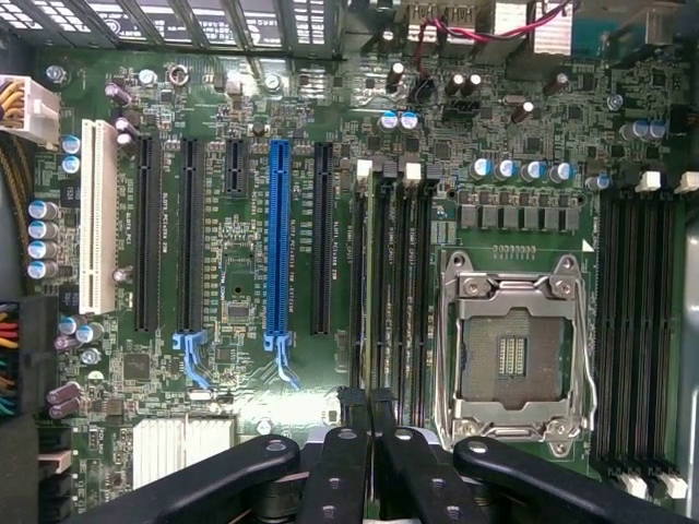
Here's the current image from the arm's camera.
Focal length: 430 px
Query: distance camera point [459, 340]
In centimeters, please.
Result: 21.0 cm
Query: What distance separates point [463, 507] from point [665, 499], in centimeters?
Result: 22.2 cm
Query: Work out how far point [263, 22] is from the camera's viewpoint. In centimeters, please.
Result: 17.8 cm
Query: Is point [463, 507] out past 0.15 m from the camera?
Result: no
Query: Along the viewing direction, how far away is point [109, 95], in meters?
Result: 0.192 m
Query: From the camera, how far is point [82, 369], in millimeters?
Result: 204 mm
